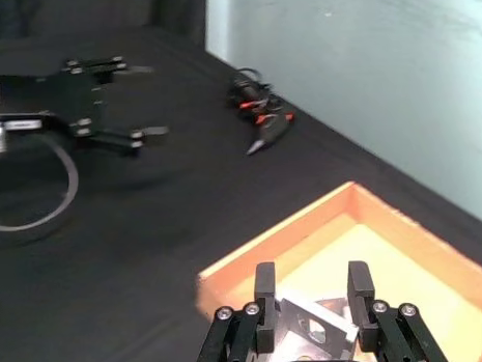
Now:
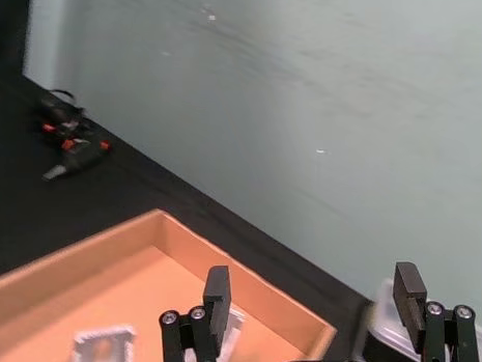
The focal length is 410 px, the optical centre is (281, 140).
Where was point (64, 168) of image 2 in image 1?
[262, 142]
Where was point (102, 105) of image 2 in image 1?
[271, 69]
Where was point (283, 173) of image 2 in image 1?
[457, 130]
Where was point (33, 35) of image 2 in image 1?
[209, 12]
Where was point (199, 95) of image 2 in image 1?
[364, 54]
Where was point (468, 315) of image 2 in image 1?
on the gripper
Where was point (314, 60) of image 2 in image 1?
out of view
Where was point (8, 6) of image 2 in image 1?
out of view
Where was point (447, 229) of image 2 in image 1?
out of view
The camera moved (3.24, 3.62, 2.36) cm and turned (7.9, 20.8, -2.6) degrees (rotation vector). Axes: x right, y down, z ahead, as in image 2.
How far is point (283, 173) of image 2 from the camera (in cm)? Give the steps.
Match in image 1: (457, 130)
Lens distortion: small
With the camera's turn undone = (457, 130) rotated by (-7.9, -20.8, 2.6) degrees = (298, 190)
Parallax in y = 190 - 173 = 17 px
Pixels from centre = 190 - 140 = 50 px
Depth = (focal length * move down - pixels from centre * move ahead) / parallax = (410 * 3.62 - 50 * 2.36) / 17 = (1484.2 - 118) / 17 = 1366.2 / 17 = 80.4 cm
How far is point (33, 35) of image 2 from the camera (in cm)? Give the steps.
Match in image 1: (209, 12)
Lens distortion: small
With the camera's turn undone = (209, 12) rotated by (-7.9, -20.8, 2.6) degrees = (49, 52)
Parallax in y = 52 - 35 = 17 px
Pixels from centre = 52 - 140 = -88 px
Depth = (focal length * move down - pixels from centre * move ahead) / parallax = (410 * 3.62 - (-88) * 2.36) / 17 = (1484.2 - (-207.68)) / 17 = 1691.88 / 17 = 99.5 cm
